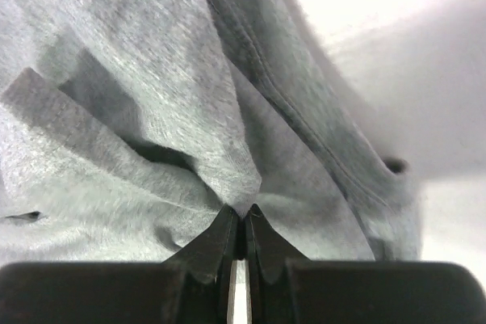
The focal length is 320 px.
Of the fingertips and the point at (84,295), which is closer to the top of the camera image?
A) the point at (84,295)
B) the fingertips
B)
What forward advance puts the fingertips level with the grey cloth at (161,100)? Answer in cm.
1.3 cm
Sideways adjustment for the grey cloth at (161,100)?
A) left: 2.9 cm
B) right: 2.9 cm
A)
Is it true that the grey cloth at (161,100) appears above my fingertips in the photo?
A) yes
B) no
A)
